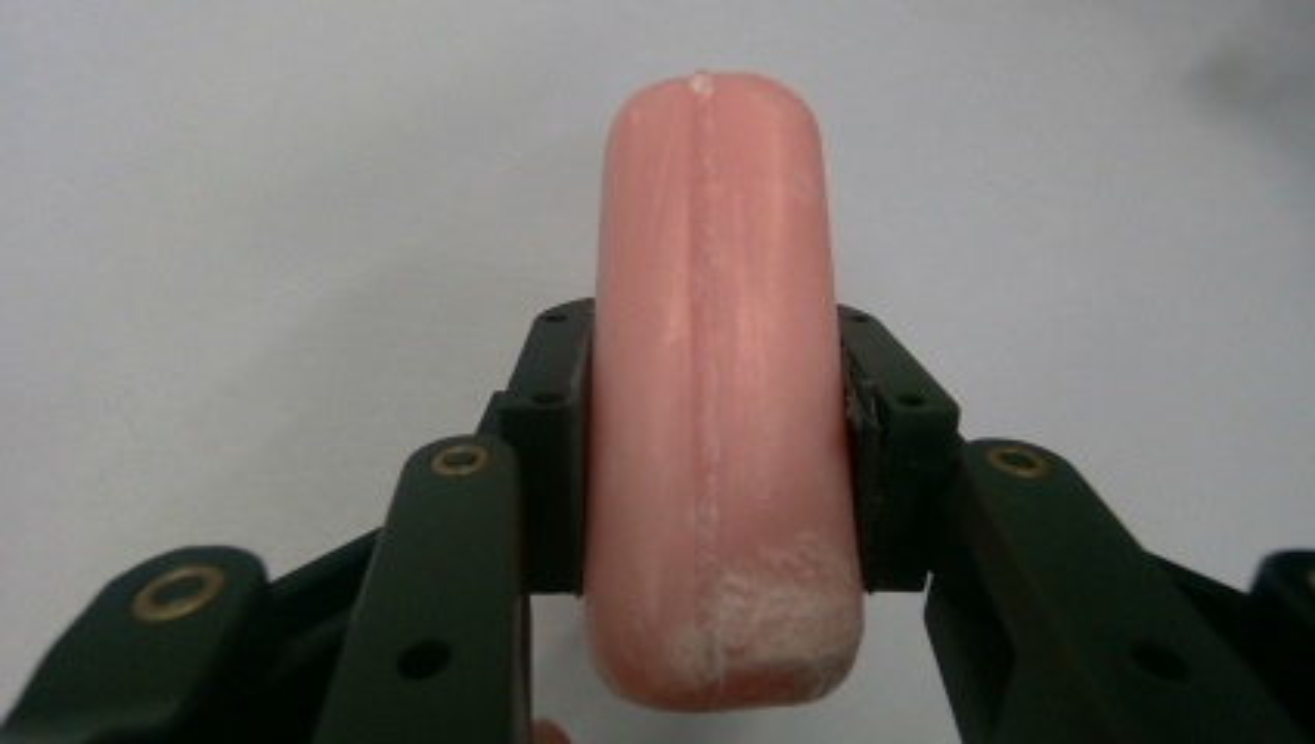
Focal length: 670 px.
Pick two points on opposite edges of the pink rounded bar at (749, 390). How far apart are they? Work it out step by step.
Real size ≈ 3.2 cm
Opposite edges: (593, 390), (842, 390)
Size in pixels = 842 - 593 = 249 px
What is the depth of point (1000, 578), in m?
0.064
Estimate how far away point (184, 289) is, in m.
0.145
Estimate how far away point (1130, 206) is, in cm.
18.3
